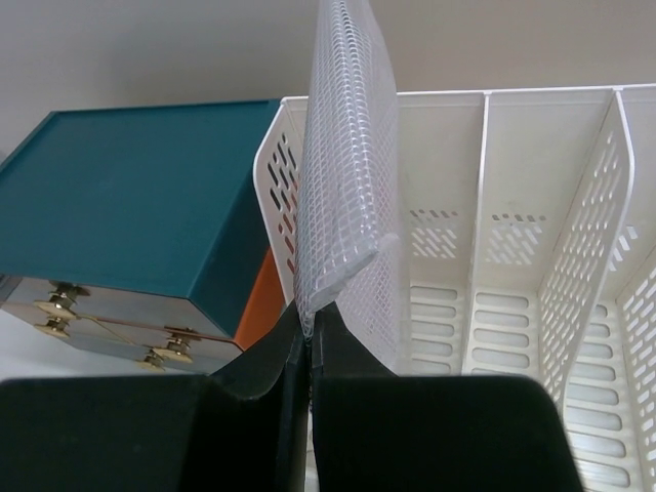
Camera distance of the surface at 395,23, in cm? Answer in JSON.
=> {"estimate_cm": 37.4}
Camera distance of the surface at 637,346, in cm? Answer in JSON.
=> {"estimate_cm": 38.7}
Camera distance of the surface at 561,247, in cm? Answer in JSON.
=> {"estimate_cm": 37.5}
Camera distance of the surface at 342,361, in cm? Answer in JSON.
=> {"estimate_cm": 8.3}
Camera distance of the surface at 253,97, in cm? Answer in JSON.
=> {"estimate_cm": 48.6}
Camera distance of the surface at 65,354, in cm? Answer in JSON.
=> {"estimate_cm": 57.3}
